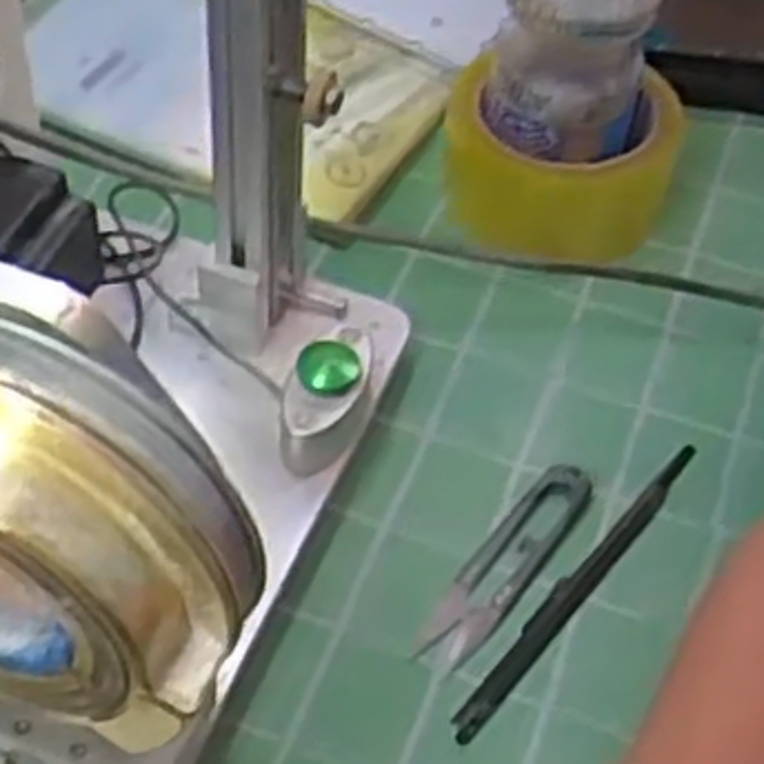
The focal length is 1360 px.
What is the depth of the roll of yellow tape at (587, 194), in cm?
60.2
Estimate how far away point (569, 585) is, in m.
0.49
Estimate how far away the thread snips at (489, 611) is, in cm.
50.0
